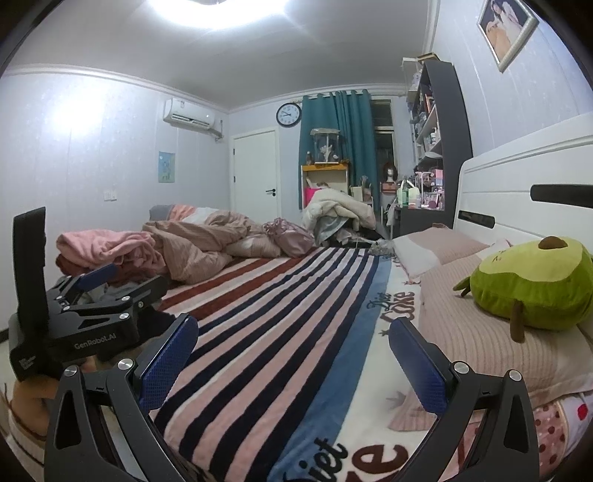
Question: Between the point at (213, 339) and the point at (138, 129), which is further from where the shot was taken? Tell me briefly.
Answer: I think the point at (138, 129).

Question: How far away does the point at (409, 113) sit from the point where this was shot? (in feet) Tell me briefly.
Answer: Maybe 8.2 ft.

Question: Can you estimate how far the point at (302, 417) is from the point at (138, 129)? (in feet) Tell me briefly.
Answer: Best guess: 10.0 ft.

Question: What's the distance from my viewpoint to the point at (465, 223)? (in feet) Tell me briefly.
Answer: That's 3.5 ft.

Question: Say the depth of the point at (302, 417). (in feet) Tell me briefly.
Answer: Depth: 1.0 ft.

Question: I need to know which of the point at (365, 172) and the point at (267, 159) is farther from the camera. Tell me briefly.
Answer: The point at (267, 159) is further away.

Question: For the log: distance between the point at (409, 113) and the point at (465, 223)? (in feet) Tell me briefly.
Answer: Estimated: 7.8 ft.

